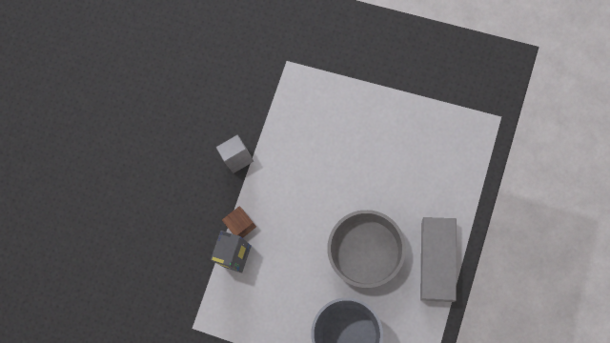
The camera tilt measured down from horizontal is 74 degrees.
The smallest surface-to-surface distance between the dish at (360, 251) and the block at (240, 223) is 4 in.
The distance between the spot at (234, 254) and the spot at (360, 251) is 6 in.
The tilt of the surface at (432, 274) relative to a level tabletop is 0 degrees.
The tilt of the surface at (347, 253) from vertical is 90 degrees.
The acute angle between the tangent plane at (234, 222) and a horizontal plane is 0 degrees.
